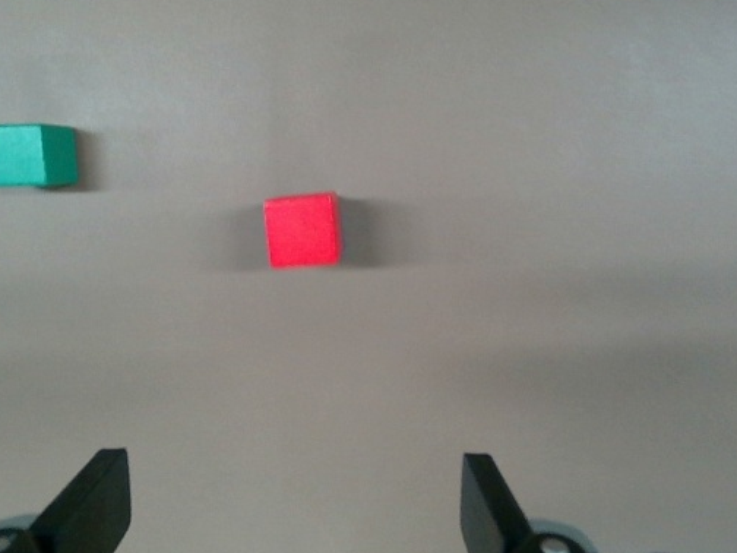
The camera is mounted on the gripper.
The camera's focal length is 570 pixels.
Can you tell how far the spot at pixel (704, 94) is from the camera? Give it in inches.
roughly 18.2 in

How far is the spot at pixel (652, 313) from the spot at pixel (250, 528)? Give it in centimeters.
roughly 41.9 cm

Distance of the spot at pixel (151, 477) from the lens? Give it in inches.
roughly 21.3 in

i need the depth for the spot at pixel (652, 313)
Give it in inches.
roughly 19.6 in

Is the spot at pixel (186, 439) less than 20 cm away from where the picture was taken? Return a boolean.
false

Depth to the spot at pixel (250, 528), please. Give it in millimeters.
roughly 546 mm

